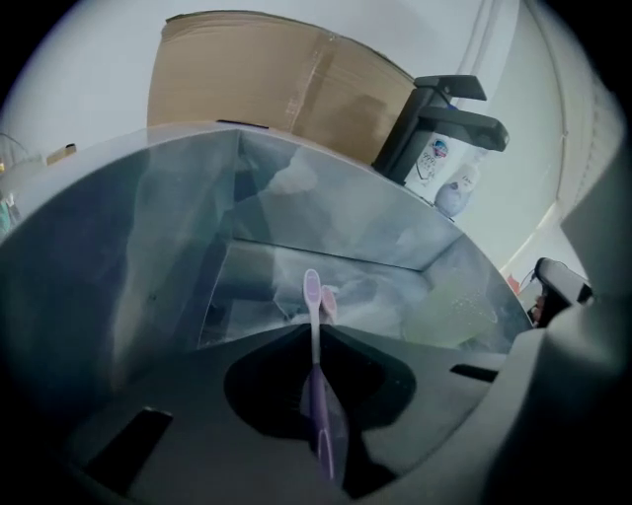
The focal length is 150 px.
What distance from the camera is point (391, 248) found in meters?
0.24

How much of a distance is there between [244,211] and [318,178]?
3.56 inches

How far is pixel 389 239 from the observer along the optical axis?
221 mm

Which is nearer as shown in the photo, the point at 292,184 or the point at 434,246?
the point at 292,184

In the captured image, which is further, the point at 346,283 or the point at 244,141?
the point at 346,283

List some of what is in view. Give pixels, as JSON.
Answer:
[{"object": "purple toothbrush", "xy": [313, 296]}, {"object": "sink", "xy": [149, 247]}]

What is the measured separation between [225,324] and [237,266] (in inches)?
2.69

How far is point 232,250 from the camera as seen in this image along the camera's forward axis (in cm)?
17.3

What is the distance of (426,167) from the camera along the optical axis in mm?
192

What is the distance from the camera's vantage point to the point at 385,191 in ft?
0.53

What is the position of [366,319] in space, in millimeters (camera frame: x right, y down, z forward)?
(64, 82, 172)

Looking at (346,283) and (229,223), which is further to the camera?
(346,283)

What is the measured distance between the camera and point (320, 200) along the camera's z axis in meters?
0.16

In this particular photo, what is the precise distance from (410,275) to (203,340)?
0.35 meters

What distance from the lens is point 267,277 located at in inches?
6.52

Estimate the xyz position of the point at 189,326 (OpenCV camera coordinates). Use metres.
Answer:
(-0.089, 0.052, 0.080)

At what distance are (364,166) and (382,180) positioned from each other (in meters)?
0.06

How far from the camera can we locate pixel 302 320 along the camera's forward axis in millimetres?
145
